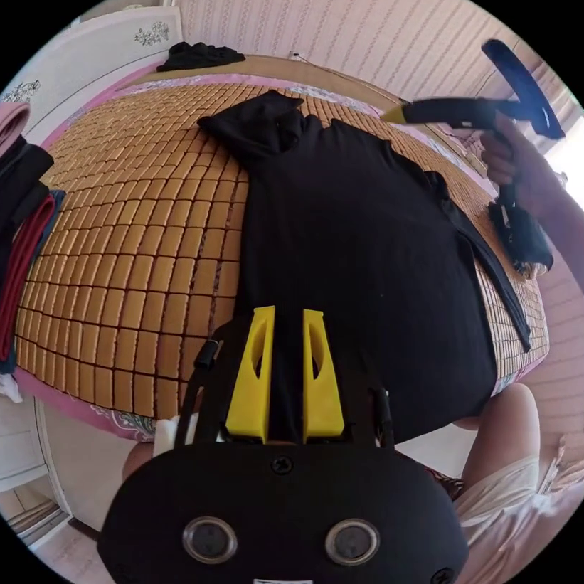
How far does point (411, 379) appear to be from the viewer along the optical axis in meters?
0.215

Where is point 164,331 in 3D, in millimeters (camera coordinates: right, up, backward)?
(-127, -37, -174)

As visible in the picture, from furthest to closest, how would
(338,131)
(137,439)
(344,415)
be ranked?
(338,131)
(137,439)
(344,415)

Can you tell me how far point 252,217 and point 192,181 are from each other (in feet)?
0.381

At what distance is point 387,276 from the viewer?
257 mm

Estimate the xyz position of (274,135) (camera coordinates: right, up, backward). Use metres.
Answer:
(-0.029, 0.280, -0.297)

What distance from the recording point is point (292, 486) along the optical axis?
0.120 feet

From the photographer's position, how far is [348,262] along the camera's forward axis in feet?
0.807

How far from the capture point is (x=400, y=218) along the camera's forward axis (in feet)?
1.048

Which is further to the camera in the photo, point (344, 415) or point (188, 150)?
point (188, 150)

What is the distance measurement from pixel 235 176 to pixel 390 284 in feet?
0.890

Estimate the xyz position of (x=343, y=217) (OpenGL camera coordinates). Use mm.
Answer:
(74, 109, -277)

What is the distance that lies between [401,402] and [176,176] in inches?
17.34

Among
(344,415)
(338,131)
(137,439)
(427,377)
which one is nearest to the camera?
(344,415)

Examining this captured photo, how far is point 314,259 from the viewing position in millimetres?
234

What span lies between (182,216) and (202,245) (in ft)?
0.177

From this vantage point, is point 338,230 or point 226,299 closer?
point 226,299

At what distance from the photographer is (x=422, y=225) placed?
0.332 meters

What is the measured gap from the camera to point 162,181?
23.5cm

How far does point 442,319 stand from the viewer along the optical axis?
25.6 centimetres

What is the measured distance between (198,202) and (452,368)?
43.1 centimetres

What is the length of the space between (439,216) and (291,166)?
13.58 inches

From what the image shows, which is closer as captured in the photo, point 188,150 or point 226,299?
point 226,299
